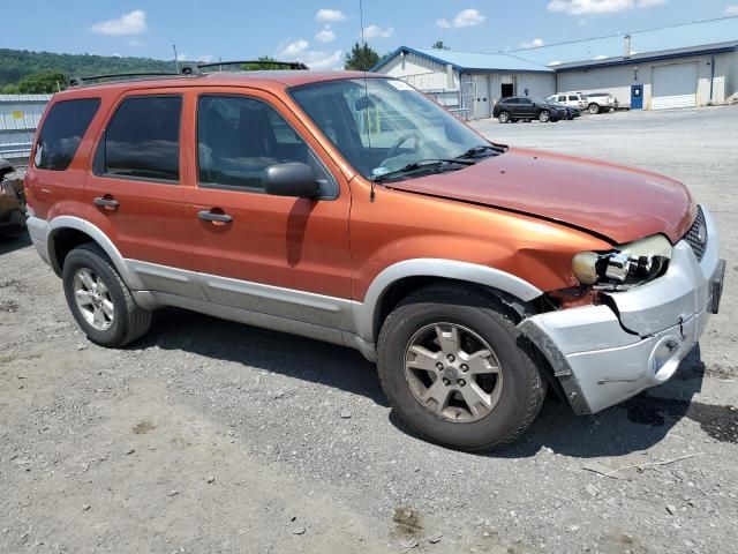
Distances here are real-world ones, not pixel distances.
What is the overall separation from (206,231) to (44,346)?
2.21 metres

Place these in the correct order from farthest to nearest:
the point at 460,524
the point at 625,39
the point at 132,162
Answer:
the point at 625,39 > the point at 132,162 > the point at 460,524

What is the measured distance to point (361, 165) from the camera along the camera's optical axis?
3.55m

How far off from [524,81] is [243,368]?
50.9m

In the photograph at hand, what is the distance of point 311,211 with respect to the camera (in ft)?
11.7

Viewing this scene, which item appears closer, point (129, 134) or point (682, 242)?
point (682, 242)

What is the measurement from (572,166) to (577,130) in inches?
971

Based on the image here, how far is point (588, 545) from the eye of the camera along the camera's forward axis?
8.73 feet

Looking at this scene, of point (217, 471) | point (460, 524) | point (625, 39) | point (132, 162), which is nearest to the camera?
point (460, 524)

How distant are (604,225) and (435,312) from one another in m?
0.88

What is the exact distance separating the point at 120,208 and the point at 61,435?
154cm

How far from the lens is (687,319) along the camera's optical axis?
3021mm

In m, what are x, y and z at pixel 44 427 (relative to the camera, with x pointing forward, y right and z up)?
(3.98, -1.98, -0.92)

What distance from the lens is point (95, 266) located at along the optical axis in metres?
4.83

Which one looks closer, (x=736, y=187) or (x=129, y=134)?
(x=129, y=134)

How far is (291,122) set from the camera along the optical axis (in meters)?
3.69

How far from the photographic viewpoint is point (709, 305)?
130 inches

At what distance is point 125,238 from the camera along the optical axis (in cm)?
455

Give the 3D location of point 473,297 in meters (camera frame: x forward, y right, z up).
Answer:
(3.12, 0.50, -0.10)

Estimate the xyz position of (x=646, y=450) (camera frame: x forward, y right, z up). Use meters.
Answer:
(3.28, 1.39, -0.87)

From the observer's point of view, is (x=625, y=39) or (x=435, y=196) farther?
(x=625, y=39)

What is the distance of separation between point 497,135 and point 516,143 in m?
6.10

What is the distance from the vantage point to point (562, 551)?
2.64 m
